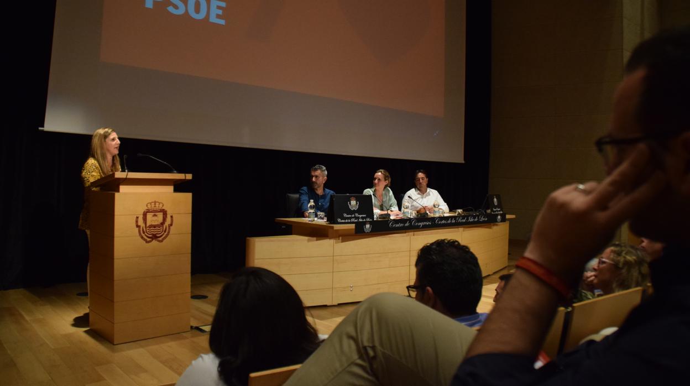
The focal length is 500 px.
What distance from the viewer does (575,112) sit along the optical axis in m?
8.26

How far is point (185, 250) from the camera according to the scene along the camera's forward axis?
11.3ft

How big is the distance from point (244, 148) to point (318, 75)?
4.21 ft

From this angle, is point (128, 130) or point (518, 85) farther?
point (518, 85)

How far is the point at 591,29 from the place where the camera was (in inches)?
320

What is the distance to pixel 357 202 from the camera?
437cm

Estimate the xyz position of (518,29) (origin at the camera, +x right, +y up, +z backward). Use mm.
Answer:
(3058, 2883, -8727)

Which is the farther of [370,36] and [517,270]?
[370,36]

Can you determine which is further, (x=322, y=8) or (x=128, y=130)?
(x=322, y=8)

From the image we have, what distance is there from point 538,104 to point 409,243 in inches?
204

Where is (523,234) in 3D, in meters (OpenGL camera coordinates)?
(3.13, -0.73, -8.71)

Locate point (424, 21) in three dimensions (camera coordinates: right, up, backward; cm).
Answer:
(106, 228, -661)

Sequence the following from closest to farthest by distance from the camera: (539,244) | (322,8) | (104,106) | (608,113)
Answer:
(539,244)
(104,106)
(322,8)
(608,113)

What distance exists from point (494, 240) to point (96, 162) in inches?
169

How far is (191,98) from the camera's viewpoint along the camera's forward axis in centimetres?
459

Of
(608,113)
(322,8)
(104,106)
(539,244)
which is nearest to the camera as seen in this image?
(539,244)

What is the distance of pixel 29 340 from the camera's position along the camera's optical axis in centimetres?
318

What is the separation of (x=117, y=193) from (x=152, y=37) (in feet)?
5.93

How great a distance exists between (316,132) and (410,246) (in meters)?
1.72

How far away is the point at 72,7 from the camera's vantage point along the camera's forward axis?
12.9 feet

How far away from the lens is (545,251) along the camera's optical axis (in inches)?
21.8

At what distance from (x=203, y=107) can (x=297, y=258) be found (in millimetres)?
1758

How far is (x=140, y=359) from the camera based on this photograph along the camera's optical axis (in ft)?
9.62
